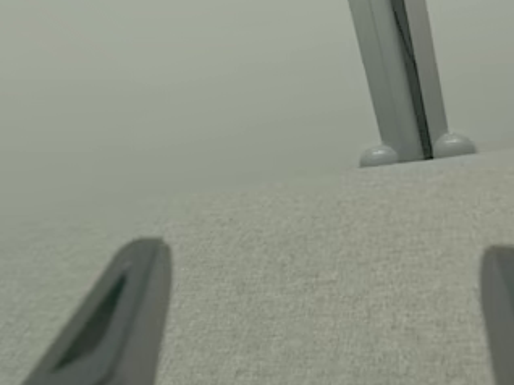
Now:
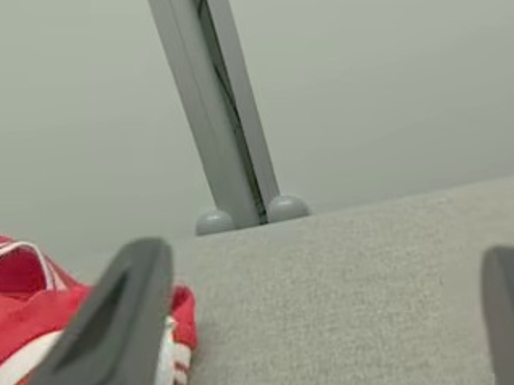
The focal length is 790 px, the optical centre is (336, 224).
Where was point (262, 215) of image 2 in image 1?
[428, 151]
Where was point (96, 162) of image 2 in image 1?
[265, 90]
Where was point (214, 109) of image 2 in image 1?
[387, 40]
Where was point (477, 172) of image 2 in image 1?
out of view
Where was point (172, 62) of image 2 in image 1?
out of view
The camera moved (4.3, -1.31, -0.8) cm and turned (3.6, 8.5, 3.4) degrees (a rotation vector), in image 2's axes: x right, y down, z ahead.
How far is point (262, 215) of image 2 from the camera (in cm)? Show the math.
Same point in image 1: (428, 151)
Lens distortion: small
With the camera's turn undone = (428, 151) rotated by (-3.6, -8.5, -3.4) degrees = (307, 199)
Shift in x = 307 - 262 = 45 px
Pixels from centre = 307 - 336 = -29 px
Depth = (focal length × move right - pixels from centre × move ahead) / shift = (790 × 4.3 - (-29) × (-0.8)) / 45 = (3397 - 23.2) / 45 = 3373.8 / 45 = 75.0 cm
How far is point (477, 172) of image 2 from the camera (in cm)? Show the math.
Same point in image 1: out of view, so can't triangulate
Depth by eye ≈ 72.7 cm
